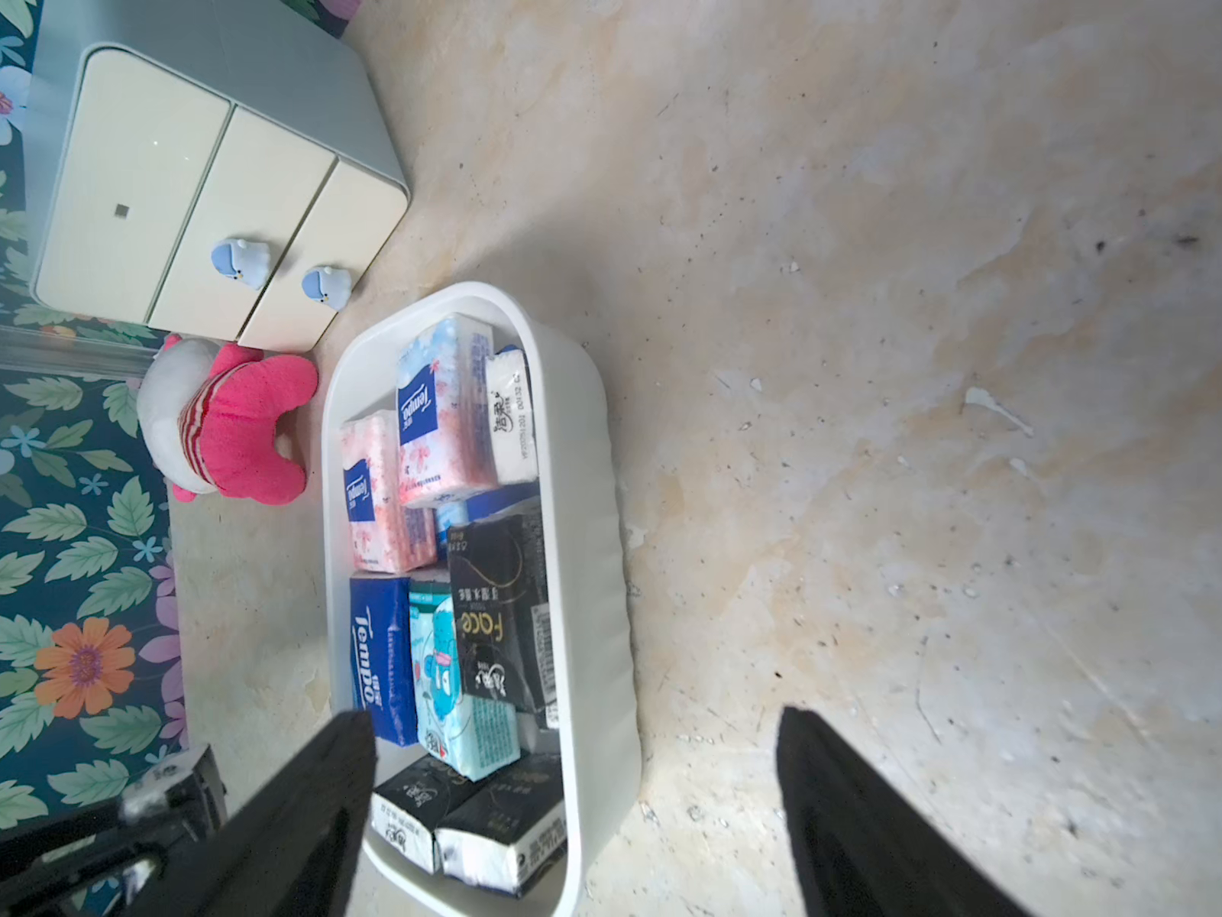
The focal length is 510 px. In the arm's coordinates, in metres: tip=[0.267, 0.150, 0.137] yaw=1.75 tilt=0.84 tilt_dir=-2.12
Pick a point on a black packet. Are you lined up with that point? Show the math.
Black packet: pixel (503, 838)
Where the gripper would land if lowered straight down: (777, 609)
Error right in the picture ≈ -0.077 m
Error up in the picture ≈ -0.078 m
Picture right, in the arm's axes = (cos(yaw), sin(yaw)) = (cos(1.75), sin(1.75)) = (-0.178, 0.984)
Picture up, in the arm's axes = (-sin(yaw), cos(yaw)) = (-0.984, -0.178)
Move = error right × picture right + error up × picture up = -0.077 × (-0.178, 0.984) + (-0.078) × (-0.984, -0.178) = (0.090, -0.062) m
Target = tip + move = (0.267, 0.150) + (0.090, -0.062) = (0.357, 0.088) m
Length of the move = √(0.090² + (-0.062)²) = 0.109 m
Lined up (within 0.02 m)? 0.109 ≥ 0.02, so no
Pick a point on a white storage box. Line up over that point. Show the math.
White storage box: pixel (381, 341)
Where the gripper would land if lowered straight down: (777, 609)
Error right in the picture ≈ -0.169 m
Error up in the picture ≈ 0.109 m
Picture right, in the arm's axes = (cos(yaw), sin(yaw)) = (cos(1.75), sin(1.75)) = (-0.178, 0.984)
Picture up, in the arm's axes = (-sin(yaw), cos(yaw)) = (-0.984, -0.178)
Move = error right × picture right + error up × picture up = -0.169 × (-0.178, 0.984) + 0.109 × (-0.984, -0.178) = (-0.077, -0.186) m
Target = tip + move = (0.267, 0.150) + (-0.077, -0.186) = (0.190, -0.036) m
Length of the move = √((-0.077)² + (-0.186)²) = 0.201 m
Lined up before the move (within 0.02 m)? 0.201 ≥ 0.02, so no
